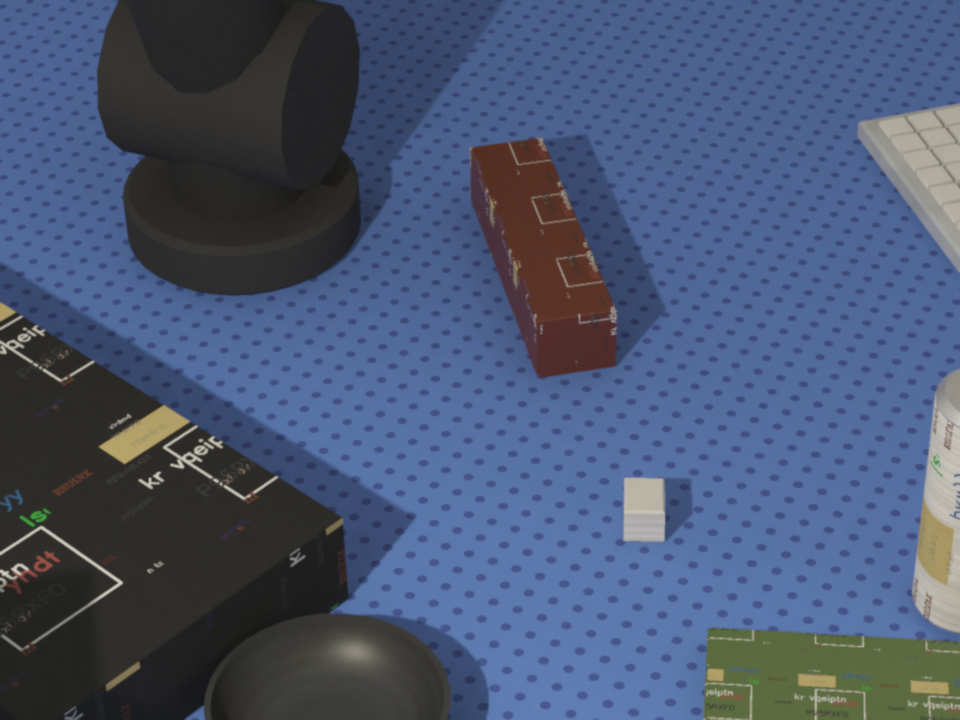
Along the camera's viewing axis, the box @ (543,258) is 1.42m out.
Comparing how far point (883,477) and point (360,116) are from the camera, the farther is point (360,116).
Between the block @ (644,509) and point (684,114), the nearer to the camera turns out to be the block @ (644,509).
Between point (234,485) and point (437,156), the one lying at greater depth is point (437,156).
The camera sees point (19,621) at a depth of 1.18m.
The camera's distance to point (515,309) comes out to 1.43m.
distance from the box @ (543,258) to the block @ (644,509) is roughly 0.20m
